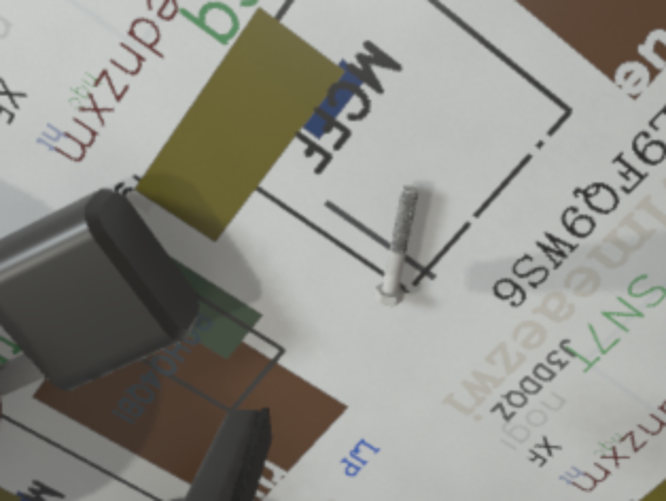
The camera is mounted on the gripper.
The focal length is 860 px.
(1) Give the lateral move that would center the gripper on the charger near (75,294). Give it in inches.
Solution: left 3.6
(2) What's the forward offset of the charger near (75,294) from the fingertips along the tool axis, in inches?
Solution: 1.1
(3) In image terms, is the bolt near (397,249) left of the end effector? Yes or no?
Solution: yes
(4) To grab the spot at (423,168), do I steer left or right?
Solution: left
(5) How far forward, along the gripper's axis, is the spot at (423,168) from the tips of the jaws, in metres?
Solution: 0.048
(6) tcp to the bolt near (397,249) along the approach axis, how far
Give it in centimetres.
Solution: 4.4
